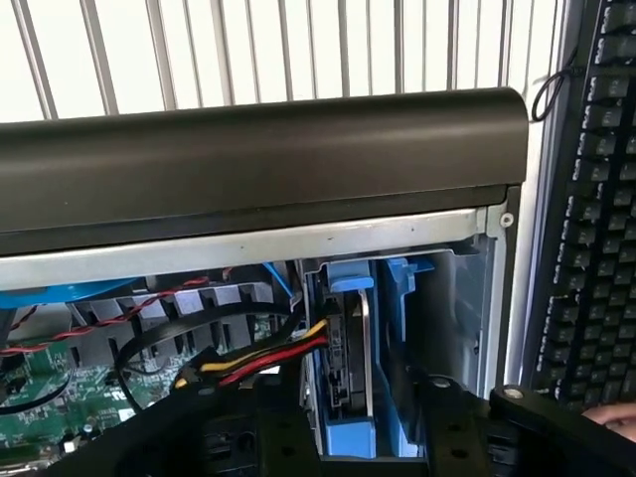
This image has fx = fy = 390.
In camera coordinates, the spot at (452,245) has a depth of 15 centimetres.
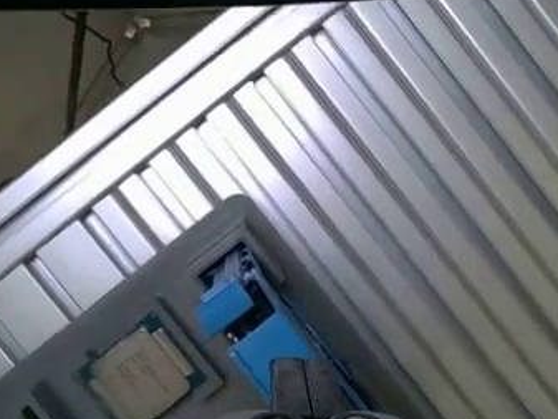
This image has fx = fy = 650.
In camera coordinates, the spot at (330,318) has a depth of 36 centimetres.
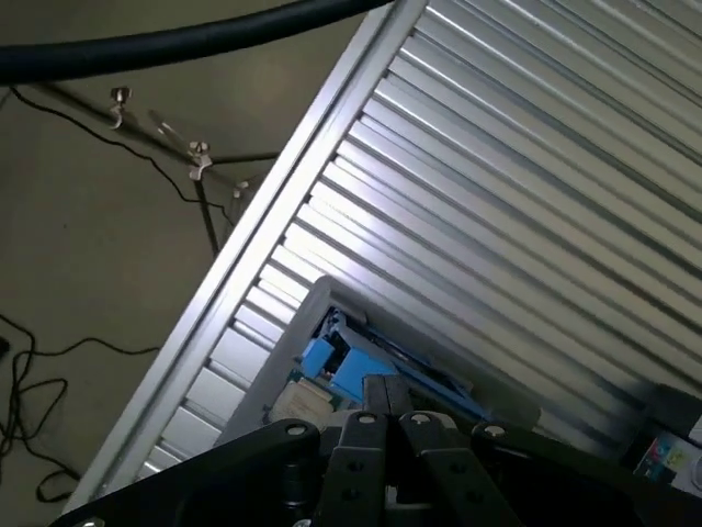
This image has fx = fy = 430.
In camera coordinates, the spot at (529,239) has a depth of 36 centimetres.
